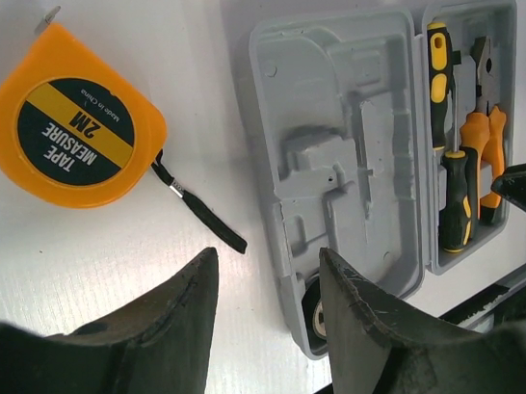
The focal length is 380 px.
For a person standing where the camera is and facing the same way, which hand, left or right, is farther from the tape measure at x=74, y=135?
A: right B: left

A

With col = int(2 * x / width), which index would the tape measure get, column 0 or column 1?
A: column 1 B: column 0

B

